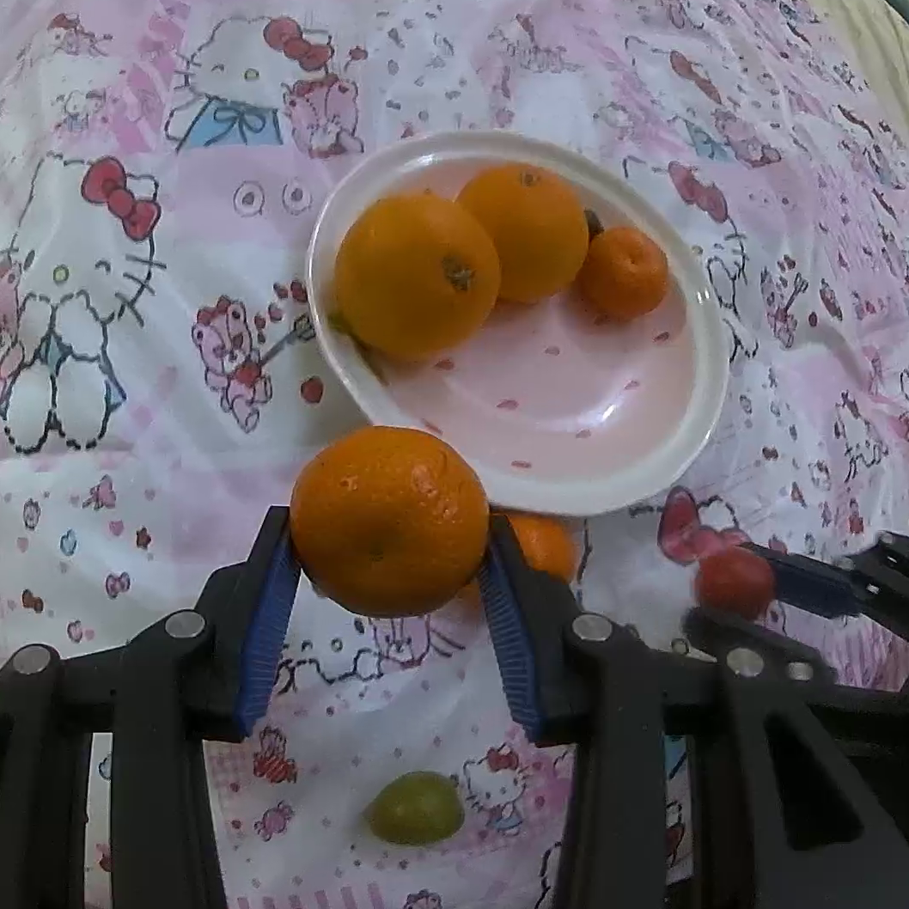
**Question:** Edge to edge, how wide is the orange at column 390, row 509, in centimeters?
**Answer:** 3.9 centimeters

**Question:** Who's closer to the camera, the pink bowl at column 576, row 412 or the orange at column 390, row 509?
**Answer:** the orange

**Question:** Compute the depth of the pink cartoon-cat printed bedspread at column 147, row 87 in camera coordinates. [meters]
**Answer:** 0.231 meters

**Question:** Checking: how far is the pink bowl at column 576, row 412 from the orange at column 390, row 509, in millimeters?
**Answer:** 151 millimeters

